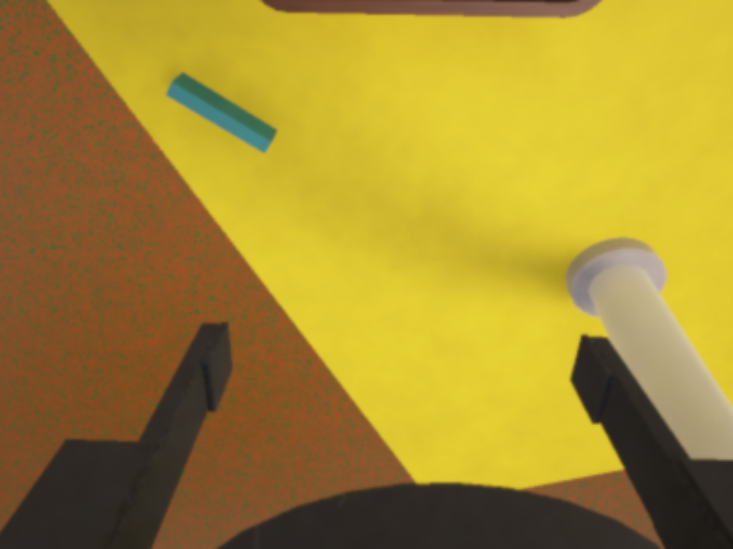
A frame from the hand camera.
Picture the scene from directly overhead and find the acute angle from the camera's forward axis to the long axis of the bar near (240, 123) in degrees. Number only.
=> 60
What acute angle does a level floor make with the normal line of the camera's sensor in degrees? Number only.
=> 50
